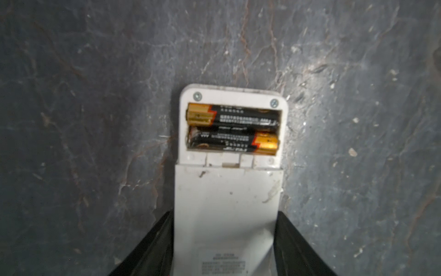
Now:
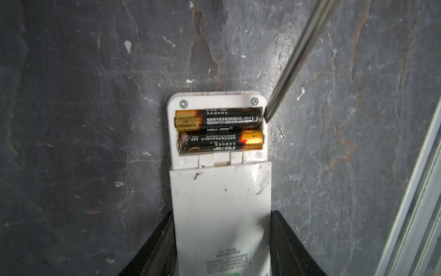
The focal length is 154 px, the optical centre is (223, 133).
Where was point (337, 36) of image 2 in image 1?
[401, 211]
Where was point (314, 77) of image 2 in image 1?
[373, 241]
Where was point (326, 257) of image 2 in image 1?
out of view
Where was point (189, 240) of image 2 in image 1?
moved
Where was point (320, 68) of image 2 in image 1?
[380, 234]
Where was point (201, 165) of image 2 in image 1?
moved
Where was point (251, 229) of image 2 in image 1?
moved
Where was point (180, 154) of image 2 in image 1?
moved
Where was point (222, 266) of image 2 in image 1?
moved
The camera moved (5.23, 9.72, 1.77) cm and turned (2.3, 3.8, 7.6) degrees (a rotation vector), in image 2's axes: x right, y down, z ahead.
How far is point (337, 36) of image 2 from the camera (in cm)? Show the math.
Same point in image 1: (401, 211)
Lens distortion: small, but non-square pixels can throw off triangulation
Depth ≈ 9.8 cm
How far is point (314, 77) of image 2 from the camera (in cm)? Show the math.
Same point in image 1: (373, 241)
Lens distortion: small, but non-square pixels can throw off triangulation
Depth ≈ 9.9 cm
